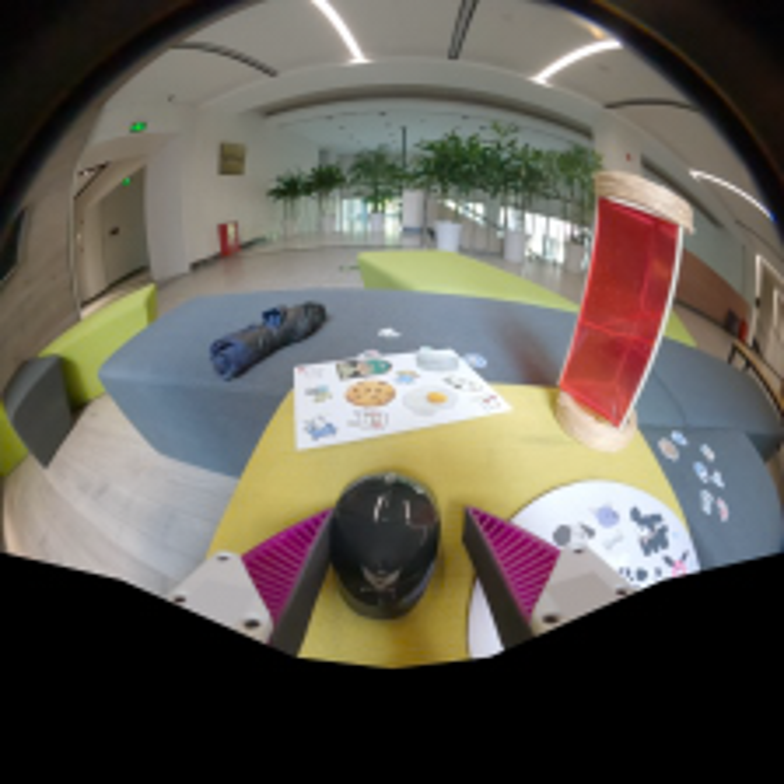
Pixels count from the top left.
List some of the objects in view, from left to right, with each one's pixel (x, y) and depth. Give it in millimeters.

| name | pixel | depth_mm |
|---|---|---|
| red fire extinguisher box | [225, 232] | 3881 |
| dark blue folded umbrella | [239, 351] | 420 |
| green potted plant | [288, 190] | 4718 |
| green potted plant | [323, 183] | 4663 |
| white sticker sheet | [358, 397] | 315 |
| green potted plant | [376, 176] | 4587 |
| green bench | [379, 271] | 1034 |
| green potted plant | [446, 166] | 2743 |
| green potted plant | [495, 180] | 2880 |
| green potted plant | [519, 159] | 2673 |
| green potted plant | [575, 169] | 2523 |
| red translucent lamp | [607, 278] | 203 |

